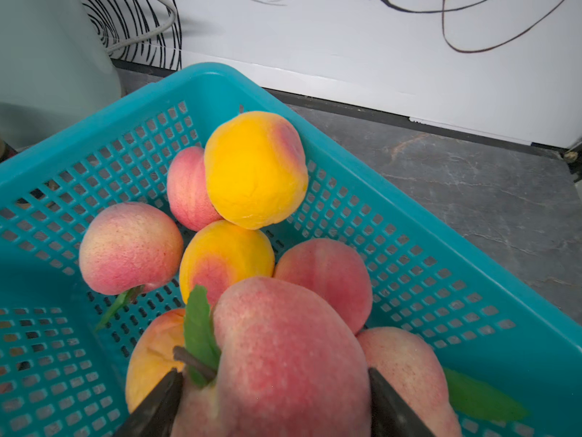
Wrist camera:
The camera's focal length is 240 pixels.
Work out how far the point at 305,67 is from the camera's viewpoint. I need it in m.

Its depth is about 0.377 m.

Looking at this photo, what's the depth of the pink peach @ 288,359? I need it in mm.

Roughly 72 mm.

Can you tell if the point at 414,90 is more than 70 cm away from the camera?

no

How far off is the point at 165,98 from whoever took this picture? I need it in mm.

Approximately 201 mm.

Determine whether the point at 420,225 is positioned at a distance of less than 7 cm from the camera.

no

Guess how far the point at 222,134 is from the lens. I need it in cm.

Somewhere near 15.8 cm.

